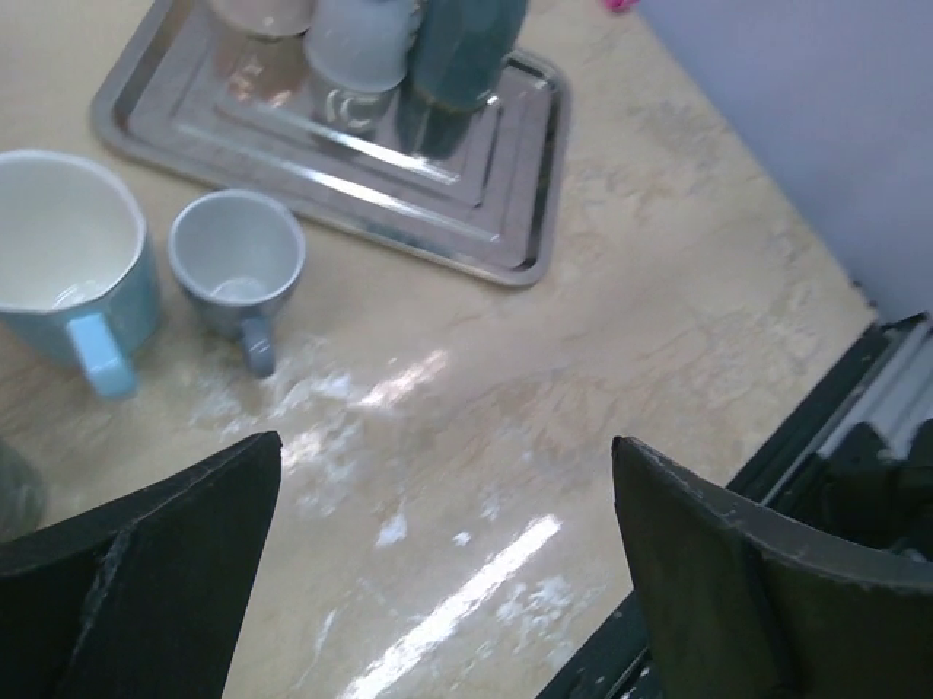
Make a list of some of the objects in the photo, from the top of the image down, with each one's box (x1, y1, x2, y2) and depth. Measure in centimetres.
gray metal tray: [92, 0, 570, 287]; 42.0 cm
light gray cup: [303, 0, 415, 134]; 44.2 cm
large light blue mug: [0, 150, 160, 399]; 34.1 cm
light gray cup: [168, 189, 306, 377]; 35.6 cm

